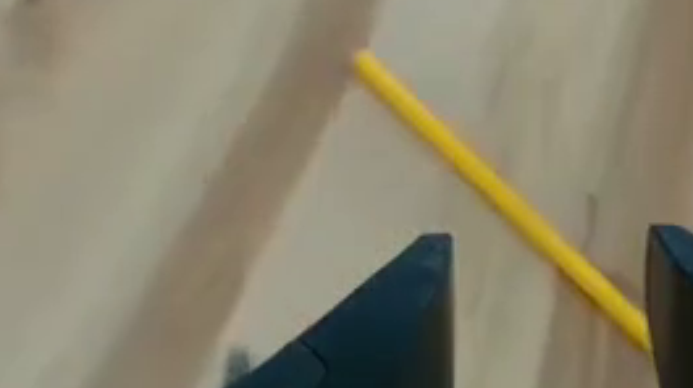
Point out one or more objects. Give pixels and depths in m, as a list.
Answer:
- pencil (500, 200): 0.286 m

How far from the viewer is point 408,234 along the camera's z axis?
0.935 feet

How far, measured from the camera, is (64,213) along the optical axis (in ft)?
0.973

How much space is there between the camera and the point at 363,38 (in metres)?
0.321

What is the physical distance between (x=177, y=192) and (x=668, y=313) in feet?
0.736

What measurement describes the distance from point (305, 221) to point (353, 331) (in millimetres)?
212

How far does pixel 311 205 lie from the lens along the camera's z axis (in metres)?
0.292

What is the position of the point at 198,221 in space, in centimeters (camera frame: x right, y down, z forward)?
(-4.7, 0.8, 29.2)

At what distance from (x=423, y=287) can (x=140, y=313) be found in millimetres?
207

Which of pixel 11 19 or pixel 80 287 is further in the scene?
pixel 11 19

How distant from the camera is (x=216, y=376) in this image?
26.9cm

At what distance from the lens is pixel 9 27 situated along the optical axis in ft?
1.092

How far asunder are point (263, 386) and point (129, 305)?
0.221 meters

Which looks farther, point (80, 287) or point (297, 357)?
point (80, 287)

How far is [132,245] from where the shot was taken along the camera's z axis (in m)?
0.290

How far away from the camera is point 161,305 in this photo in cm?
28.0

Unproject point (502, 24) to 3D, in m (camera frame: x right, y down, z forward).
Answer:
(0.061, -0.065, 0.320)

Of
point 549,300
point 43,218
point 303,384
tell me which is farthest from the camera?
point 43,218
